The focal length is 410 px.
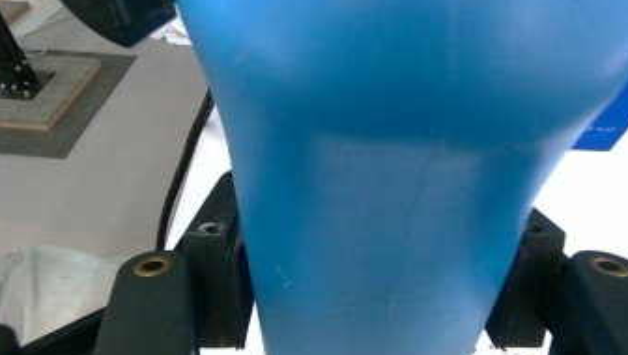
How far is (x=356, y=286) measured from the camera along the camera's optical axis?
6.0 cm

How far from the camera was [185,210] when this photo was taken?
1.024ft

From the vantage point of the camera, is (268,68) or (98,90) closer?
(268,68)

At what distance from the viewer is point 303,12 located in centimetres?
3.5

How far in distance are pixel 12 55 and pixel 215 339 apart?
65.34 inches

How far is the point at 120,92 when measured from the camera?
148.0 centimetres

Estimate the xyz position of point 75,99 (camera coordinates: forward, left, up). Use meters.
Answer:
(1.437, 0.846, 0.276)

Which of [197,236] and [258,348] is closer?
[197,236]

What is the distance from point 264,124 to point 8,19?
2.278 m

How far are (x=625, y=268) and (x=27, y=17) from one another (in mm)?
2326

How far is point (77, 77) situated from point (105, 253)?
0.798 metres

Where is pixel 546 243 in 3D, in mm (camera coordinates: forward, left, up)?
(76, -44, -12)

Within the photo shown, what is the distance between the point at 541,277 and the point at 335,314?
1.63 inches

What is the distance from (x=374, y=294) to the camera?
0.061 metres

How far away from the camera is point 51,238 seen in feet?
3.460

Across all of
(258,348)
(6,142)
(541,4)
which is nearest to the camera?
(541,4)

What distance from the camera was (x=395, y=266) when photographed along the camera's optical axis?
2.21 inches

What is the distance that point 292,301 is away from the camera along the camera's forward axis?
6.8 centimetres

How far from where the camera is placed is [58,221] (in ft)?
3.577

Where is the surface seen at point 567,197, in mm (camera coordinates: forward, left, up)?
(338, -213, -17)

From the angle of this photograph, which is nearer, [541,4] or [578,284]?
[541,4]

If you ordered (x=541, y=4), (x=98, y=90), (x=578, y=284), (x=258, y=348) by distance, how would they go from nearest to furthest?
1. (x=541, y=4)
2. (x=578, y=284)
3. (x=258, y=348)
4. (x=98, y=90)

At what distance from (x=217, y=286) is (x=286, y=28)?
53mm
